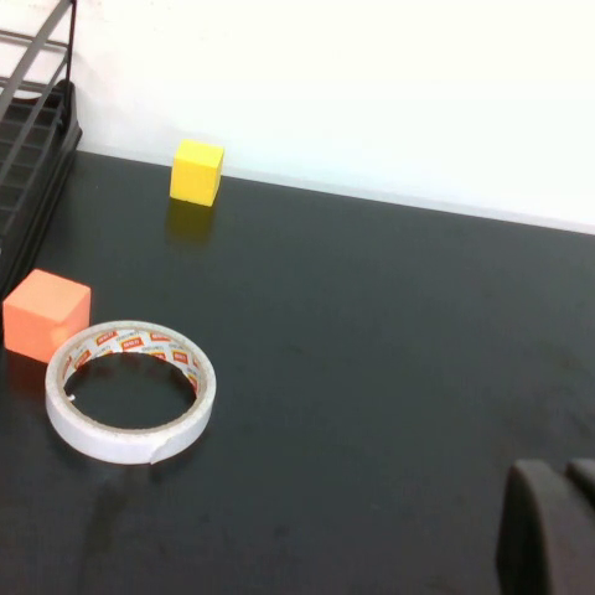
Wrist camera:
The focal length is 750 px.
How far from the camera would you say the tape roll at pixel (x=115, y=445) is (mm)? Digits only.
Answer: 397
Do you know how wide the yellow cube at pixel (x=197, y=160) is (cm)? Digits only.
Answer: 3.8
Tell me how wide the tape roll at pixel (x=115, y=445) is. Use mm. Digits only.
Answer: 92
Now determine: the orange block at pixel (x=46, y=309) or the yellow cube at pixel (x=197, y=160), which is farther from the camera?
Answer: yellow cube
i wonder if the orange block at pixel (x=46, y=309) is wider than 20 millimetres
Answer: Yes.
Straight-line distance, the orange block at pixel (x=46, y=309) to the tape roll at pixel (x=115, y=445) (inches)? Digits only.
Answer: 3.7
